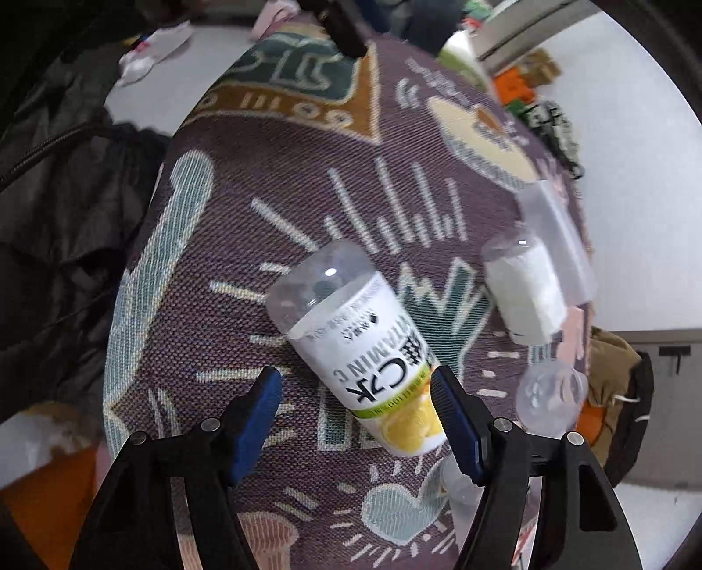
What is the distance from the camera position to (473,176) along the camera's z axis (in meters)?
0.26

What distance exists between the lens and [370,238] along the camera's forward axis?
200 mm

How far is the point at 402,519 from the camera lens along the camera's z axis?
0.639 ft

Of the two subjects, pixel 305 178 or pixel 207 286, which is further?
pixel 305 178

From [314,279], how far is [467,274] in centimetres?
17.1

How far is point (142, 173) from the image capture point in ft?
0.43

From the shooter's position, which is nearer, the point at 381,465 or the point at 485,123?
the point at 381,465

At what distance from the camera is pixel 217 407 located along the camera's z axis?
0.489 feet

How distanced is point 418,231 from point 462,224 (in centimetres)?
5.9

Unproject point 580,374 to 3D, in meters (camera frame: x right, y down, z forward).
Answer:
(0.329, 0.106, 0.281)

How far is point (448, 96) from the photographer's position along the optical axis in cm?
26.2

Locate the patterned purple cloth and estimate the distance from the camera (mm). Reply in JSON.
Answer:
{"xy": [211, 246], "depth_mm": 154}

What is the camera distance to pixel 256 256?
0.546ft

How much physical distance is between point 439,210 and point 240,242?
0.570ft

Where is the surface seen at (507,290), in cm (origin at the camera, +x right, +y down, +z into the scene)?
(13.9, -1.1, 21.9)

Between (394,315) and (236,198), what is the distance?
5.07 inches

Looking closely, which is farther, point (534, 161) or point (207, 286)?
point (534, 161)

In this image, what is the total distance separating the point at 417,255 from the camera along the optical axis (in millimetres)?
216
